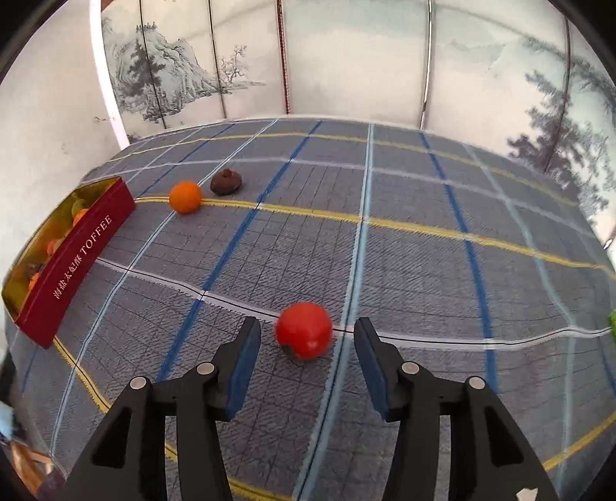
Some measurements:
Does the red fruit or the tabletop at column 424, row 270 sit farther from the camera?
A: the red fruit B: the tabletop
B
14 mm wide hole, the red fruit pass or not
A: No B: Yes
A
